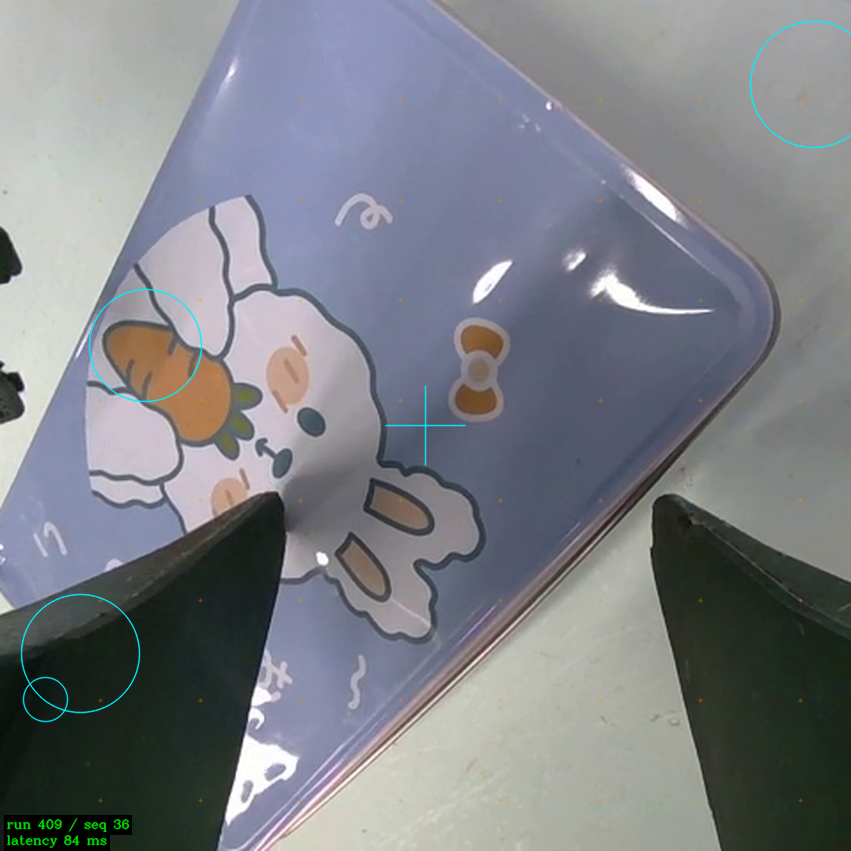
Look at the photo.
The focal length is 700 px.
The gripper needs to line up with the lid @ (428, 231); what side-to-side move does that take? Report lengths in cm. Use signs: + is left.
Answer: 0.7
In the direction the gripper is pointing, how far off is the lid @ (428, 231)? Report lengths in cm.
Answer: 3.1
